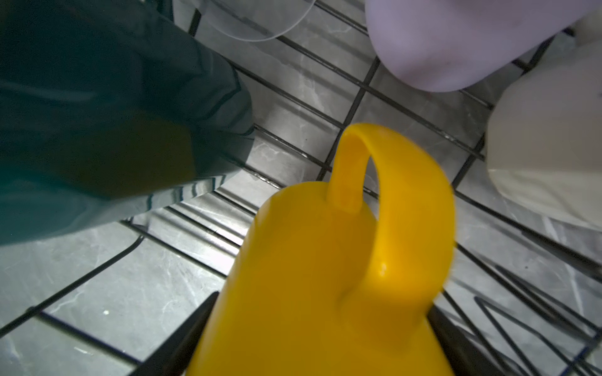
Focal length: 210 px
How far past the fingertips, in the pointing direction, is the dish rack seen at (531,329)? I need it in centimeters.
4.2 cm more.
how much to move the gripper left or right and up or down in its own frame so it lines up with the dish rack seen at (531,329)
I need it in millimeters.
Shift 178 mm right and 88 mm down.
